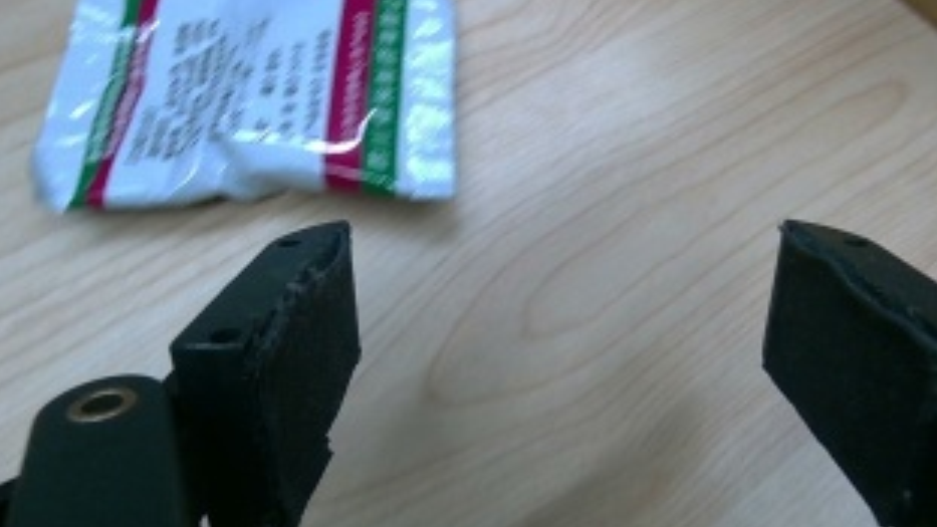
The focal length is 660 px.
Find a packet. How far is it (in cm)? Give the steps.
Pixel: (257, 64)
Edges: (58, 78), (453, 66)
Apparent size = √((453 − 58)² + (78 − 66)²) = 395 px
Real size ≈ 8.1 cm
Depth = focal length × real size / apparent size = 660 × 8.1 / 395 = 13.5 cm
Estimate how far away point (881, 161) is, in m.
0.140
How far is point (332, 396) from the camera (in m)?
0.086
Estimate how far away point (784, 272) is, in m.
0.090
